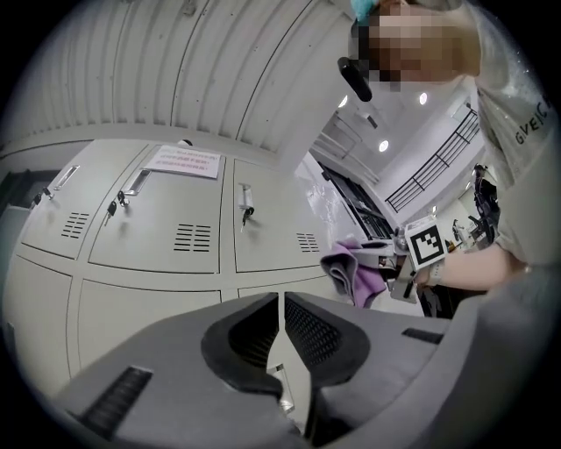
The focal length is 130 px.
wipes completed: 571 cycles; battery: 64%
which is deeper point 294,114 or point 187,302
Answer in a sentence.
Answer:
Point 294,114 is the farther one.
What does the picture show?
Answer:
A fisheye view past black gripper jaws shows pale lockers with keys in their locks, and a person at the right whose hand is by a device with a black-and-white marker and a purple and grey cloth.
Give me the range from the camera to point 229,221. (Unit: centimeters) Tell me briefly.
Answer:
Roughly 29.9 cm.
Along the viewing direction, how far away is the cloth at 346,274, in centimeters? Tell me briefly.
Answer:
23.5 cm.
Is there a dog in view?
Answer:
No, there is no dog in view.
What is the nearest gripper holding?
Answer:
Its black jaws don't appear to be holding anything.
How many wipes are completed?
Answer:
571 cycles
